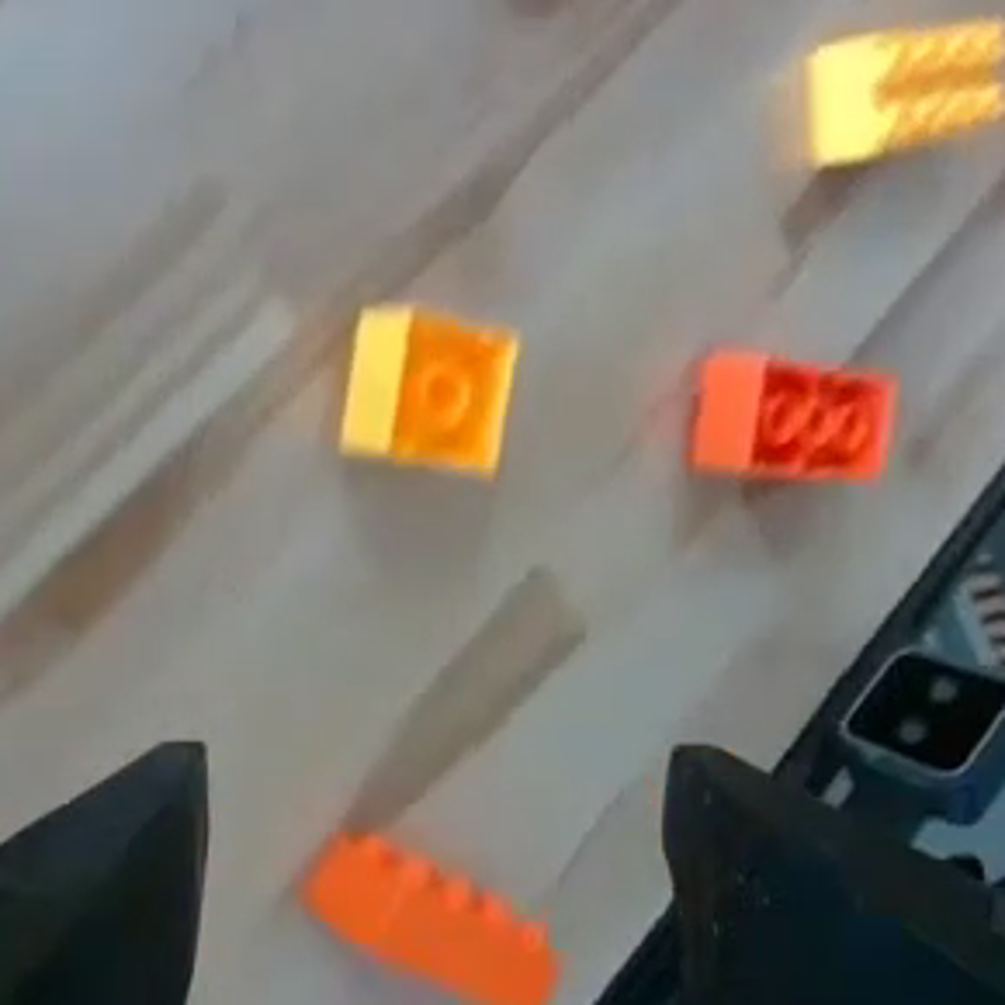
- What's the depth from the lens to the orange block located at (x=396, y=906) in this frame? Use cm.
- 27.8 centimetres
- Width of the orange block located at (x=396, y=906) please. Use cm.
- 2.6 centimetres
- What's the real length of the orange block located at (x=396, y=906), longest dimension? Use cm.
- 6.9 centimetres
